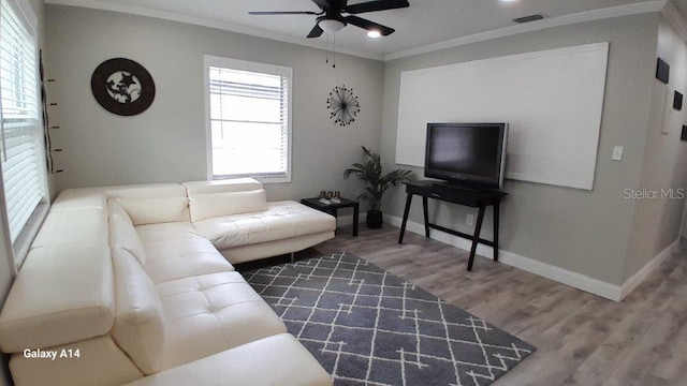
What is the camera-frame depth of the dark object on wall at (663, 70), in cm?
292.4
